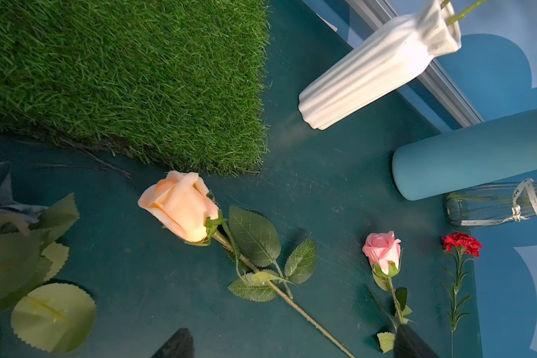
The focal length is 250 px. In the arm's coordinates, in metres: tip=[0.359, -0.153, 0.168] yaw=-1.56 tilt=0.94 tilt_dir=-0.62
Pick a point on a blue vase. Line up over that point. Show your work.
Blue vase: pixel (490, 151)
Where the gripper would land: (180, 289)
Error right in the image ≈ 0.343 m
Error up in the image ≈ 0.151 m
Image right, in the arm's axes = (cos(yaw), sin(yaw)) = (cos(-1.56), sin(-1.56)) = (0.011, -1.000)
Image up, in the arm's axes = (-sin(yaw), cos(yaw)) = (1.000, 0.011)
Move = error right × image right + error up × image up = 0.343 × (0.011, -1.000) + 0.151 × (1.000, 0.011) = (0.155, -0.341) m
New position = tip + move = (0.359, -0.153) + (0.155, -0.341) = (0.514, -0.494) m
Distance to move = √(0.155² + (-0.341)²) = 0.375 m
Lined up to begin with (within 0.02 m)? 0.375 ≥ 0.02, so no
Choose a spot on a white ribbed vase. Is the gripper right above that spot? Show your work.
White ribbed vase: pixel (415, 37)
Where the gripper would land: (180, 289)
Error right in the image ≈ 0.132 m
Error up in the image ≈ 0.197 m
Image right, in the arm's axes = (cos(yaw), sin(yaw)) = (cos(-1.56), sin(-1.56)) = (0.011, -1.000)
Image up, in the arm's axes = (-sin(yaw), cos(yaw)) = (1.000, 0.011)
Move = error right × image right + error up × image up = 0.132 × (0.011, -1.000) + 0.197 × (1.000, 0.011) = (0.198, -0.130) m
New position = tip + move = (0.359, -0.153) + (0.198, -0.130) = (0.557, -0.283) m
Distance to move = √(0.198² + (-0.130)²) = 0.237 m
Lined up (within 0.02 m)? 0.237 ≥ 0.02, so no
